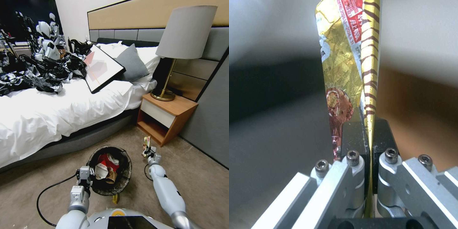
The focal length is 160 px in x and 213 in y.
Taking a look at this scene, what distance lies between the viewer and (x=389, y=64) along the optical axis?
404 mm

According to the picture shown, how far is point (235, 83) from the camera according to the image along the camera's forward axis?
0.914ft

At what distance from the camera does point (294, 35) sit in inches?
12.45

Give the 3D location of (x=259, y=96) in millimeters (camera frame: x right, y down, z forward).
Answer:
(-169, -28, 317)

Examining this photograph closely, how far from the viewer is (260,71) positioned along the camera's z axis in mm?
297

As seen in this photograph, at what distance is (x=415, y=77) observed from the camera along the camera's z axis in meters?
0.36

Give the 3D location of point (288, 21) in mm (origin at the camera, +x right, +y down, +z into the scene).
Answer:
(-106, -134, 298)

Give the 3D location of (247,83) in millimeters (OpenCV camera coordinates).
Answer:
(-178, -44, 291)

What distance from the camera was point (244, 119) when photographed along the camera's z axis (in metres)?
0.32

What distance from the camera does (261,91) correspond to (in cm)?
31.5

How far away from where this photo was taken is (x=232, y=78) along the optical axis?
271 mm

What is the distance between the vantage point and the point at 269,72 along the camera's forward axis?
12.11 inches

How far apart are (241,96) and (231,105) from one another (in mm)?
22
